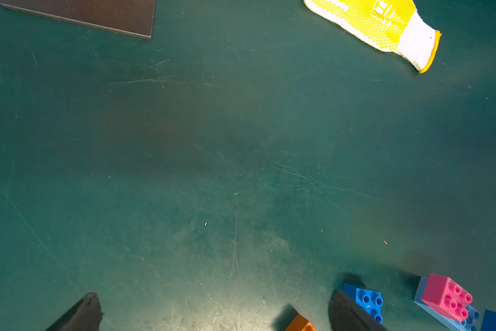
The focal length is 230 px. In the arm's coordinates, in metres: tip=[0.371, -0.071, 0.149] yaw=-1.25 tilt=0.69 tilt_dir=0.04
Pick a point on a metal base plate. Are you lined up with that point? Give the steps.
Metal base plate: pixel (113, 4)
Spot straight below the gripper: (184, 241)
Offset right in the picture ≈ -0.084 m
Offset up in the picture ≈ 0.236 m
Picture right, in the arm's axes = (cos(yaw), sin(yaw)) = (cos(-1.25), sin(-1.25)) = (0.315, -0.949)
Picture up, in the arm's axes = (-sin(yaw), cos(yaw)) = (0.949, 0.315)
Move = offset right * picture right + offset up * picture up = -0.084 * (0.315, -0.949) + 0.236 * (0.949, 0.315) = (0.198, 0.154) m
Goal = tip + move = (0.371, -0.071) + (0.198, 0.154) = (0.569, 0.083) m
Length of the move = sqrt(0.198^2 + 0.154^2) = 0.251 m
Lined up (within 0.02 m)? 0.251 >= 0.02, so no
